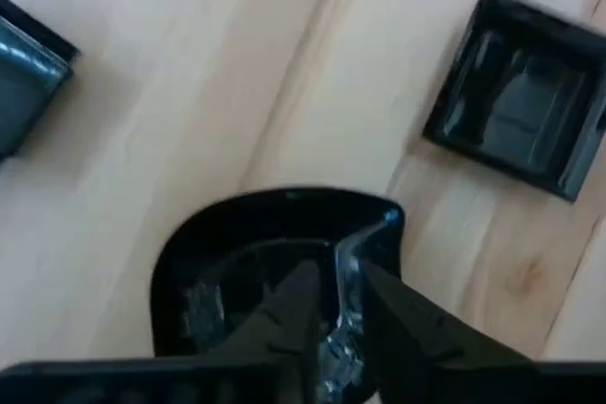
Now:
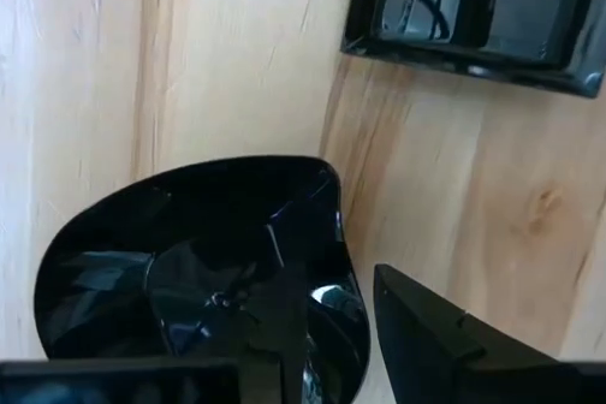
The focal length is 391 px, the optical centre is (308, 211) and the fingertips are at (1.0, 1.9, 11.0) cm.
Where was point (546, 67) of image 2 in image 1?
[546, 178]
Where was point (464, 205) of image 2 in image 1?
[475, 263]
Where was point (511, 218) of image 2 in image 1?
[507, 279]
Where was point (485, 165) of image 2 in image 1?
[493, 236]
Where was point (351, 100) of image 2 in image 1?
[411, 171]
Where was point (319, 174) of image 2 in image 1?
[385, 215]
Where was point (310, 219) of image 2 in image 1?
[374, 244]
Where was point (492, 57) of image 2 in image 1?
[511, 164]
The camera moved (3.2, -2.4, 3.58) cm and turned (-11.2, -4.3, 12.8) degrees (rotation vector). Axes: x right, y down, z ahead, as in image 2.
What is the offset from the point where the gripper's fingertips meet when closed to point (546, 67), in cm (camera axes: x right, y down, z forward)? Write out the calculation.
Match in image 1: (546, 178)
Lens distortion: small
Corrected for the turn = (546, 178) rotated by (11.2, 4.3, -12.8) degrees = (578, 33)
Disparity in y = 33 − 67 = -34 px
Pixels from centre = 33 − 211 = -178 px
Depth = (focal length × move down − pixels from centre × move ahead) ÷ disparity = (391 × (-2.4) − (-178) × 3.58) ÷ (-34) = (-938.4 − (-637.24)) ÷ (-34) = -301.16 ÷ (-34) = 8.9 cm
Right of the camera = (x − centre x) × depth ÷ focal length = (546 − 308) × 8.9 ÷ 391 = 5.4 cm
Down from the camera = (y − centre y) × depth ÷ focal length = (67 − 211) × 8.9 ÷ 391 = -3.3 cm
From the fingertips = (right, down, depth) − fingertips = (5.4, -3.3, 8.9) − (1.0, 1.9, 11.0) = (4.4, -5.2, -2.1) cm
Between the fingers? no
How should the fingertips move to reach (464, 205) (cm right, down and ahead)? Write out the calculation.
Match in image 1: (475, 263)
Lens distortion: small
Corrected for the turn = (475, 263) rotated by (11.2, 4.3, -12.8) degrees = (510, 144)
Disparity in y = 144 − 205 = -61 px
Pixels from centre = 144 − 211 = -67 px
Depth = (focal length × move down − pixels from centre × move ahead) ÷ disparity = (391 × (-2.4) − (-67) × 3.58) ÷ (-61) = (-938.4 − (-239.86)) ÷ (-61) = -698.54 ÷ (-61) = 11.5 cm
Right of the camera = (x − centre x) × depth ÷ focal length = (464 − 308) × 11.5 ÷ 391 = 4.6 cm
Down from the camera = (y − centre y) × depth ÷ focal length = (205 − 211) × 11.5 ÷ 391 = -0.2 cm
From the fingertips = (right, down, depth) − fingertips = (4.6, -0.2, 11.5) − (1.0, 1.9, 11.0) = (3.6, -2.1, 0.5) cm
Between the fingers? no
